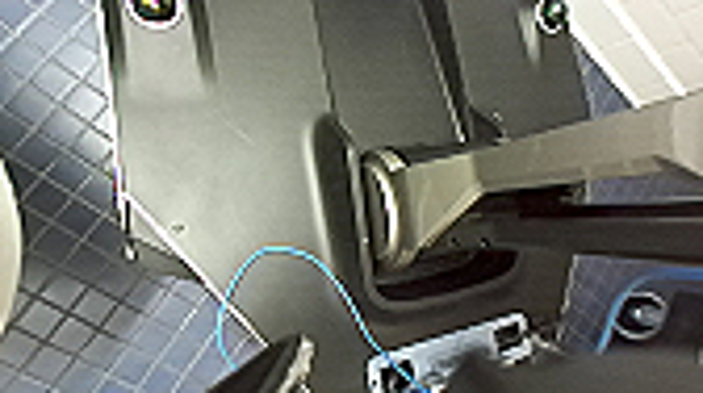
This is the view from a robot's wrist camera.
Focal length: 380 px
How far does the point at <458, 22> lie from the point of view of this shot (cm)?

It's about 50.0 centimetres away.

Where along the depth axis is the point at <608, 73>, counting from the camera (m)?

0.894 metres or so.

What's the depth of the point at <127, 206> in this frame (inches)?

About 14.1 inches from the camera.

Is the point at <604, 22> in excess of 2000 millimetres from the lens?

nope

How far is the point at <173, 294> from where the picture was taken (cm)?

About 62.7 centimetres from the camera.

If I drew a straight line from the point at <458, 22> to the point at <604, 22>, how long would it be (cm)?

My estimate is 52.9 centimetres.

